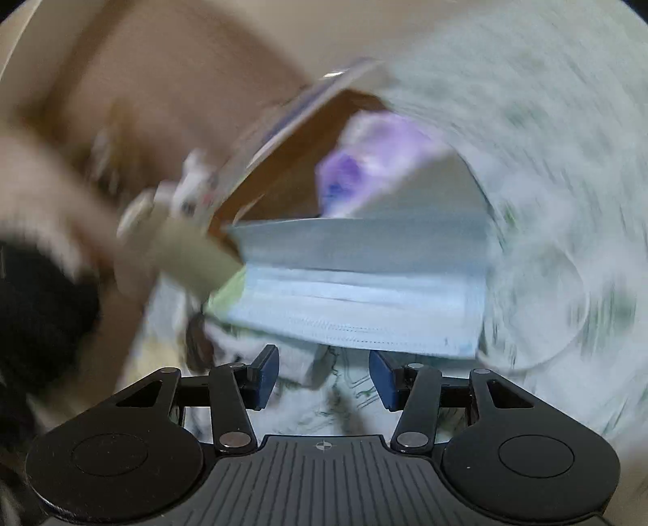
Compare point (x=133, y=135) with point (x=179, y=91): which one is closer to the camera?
point (x=133, y=135)

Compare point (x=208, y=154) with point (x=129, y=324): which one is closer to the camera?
point (x=129, y=324)

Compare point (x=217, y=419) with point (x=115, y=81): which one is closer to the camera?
point (x=217, y=419)

